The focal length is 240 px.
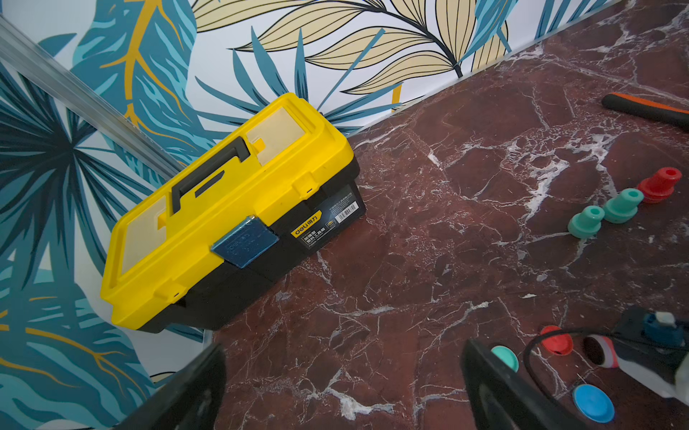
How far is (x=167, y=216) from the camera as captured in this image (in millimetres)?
324

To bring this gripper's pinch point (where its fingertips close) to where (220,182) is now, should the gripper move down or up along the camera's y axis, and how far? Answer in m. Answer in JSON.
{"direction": "up", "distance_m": 0.090}

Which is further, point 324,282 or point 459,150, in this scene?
point 459,150

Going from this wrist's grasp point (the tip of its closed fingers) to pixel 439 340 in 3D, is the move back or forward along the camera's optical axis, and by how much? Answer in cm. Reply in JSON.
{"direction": "forward", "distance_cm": 20.1}

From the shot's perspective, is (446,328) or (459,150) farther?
(459,150)

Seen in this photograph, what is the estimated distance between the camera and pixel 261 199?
0.298 metres

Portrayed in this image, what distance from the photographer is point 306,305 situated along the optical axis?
1.255ft

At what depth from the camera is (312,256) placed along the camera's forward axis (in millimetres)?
425

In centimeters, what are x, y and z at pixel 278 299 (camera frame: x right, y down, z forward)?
(-11.0, 13.5, 40.7)

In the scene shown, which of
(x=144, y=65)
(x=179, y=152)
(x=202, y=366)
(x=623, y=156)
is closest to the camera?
(x=202, y=366)

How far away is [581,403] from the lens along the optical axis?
22.9 cm

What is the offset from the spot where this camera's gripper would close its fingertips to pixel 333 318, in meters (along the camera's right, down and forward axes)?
(-0.016, 0.094, 0.262)

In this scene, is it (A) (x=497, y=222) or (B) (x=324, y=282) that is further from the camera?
(B) (x=324, y=282)

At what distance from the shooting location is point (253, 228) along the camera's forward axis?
0.303 meters

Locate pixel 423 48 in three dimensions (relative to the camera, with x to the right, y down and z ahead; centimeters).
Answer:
(16.2, -31.8, 49.5)

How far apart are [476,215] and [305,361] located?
1.036 ft

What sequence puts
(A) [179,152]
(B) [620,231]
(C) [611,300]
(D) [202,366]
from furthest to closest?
(A) [179,152] > (B) [620,231] > (C) [611,300] > (D) [202,366]

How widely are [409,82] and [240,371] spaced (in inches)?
23.96

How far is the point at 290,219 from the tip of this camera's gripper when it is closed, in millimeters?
245

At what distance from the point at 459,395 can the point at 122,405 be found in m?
0.437

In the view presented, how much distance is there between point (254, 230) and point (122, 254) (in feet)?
0.604

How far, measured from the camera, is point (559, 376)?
0.244 metres

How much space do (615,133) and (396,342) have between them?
41.9 centimetres

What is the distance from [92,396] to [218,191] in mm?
288

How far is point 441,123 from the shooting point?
0.476 metres

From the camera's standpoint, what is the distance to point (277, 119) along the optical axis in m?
0.353

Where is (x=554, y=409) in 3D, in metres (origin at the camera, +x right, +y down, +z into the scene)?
(0.054, 0.047, 0.062)
